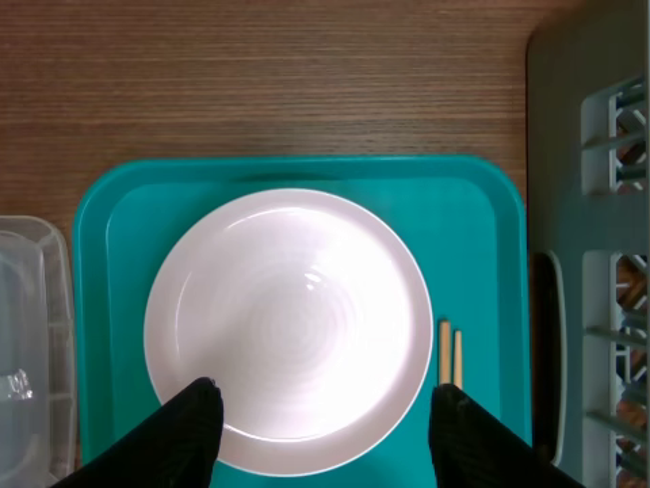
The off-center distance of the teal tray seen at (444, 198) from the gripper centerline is 0.08 meters to the right.
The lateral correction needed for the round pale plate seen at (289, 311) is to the left.
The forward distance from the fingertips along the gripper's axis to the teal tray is 0.23 meters.
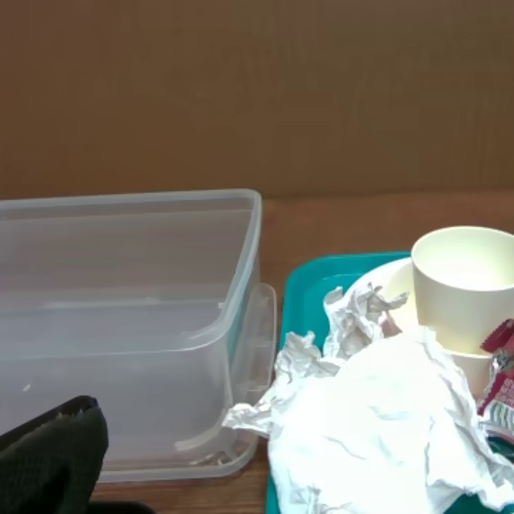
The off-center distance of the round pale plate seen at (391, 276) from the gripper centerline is 0.06 meters to the right.
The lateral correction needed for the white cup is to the right.
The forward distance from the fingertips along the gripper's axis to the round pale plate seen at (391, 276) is 0.28 meters.
